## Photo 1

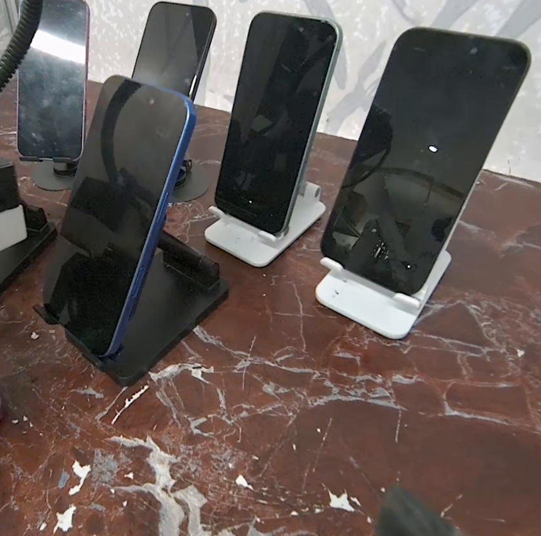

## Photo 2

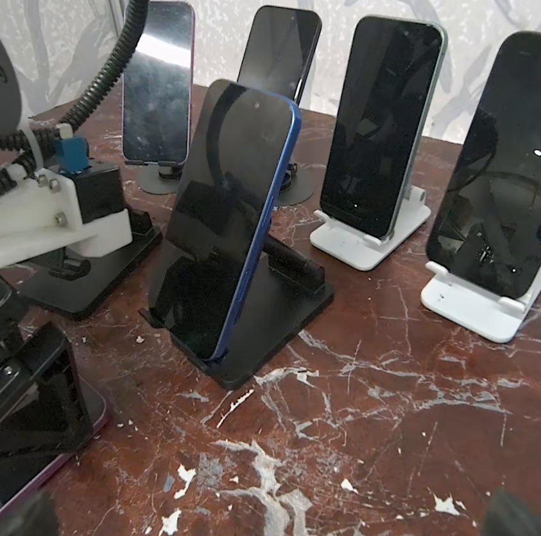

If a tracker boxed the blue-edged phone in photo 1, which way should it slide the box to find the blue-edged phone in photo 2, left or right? right
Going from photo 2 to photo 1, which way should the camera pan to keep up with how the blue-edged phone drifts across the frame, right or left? left
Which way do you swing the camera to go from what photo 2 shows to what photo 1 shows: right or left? right
